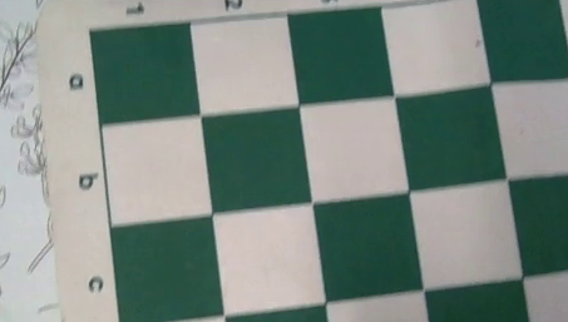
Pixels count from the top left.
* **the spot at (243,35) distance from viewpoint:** 21 cm
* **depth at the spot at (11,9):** 21 cm
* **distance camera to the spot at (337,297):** 19 cm
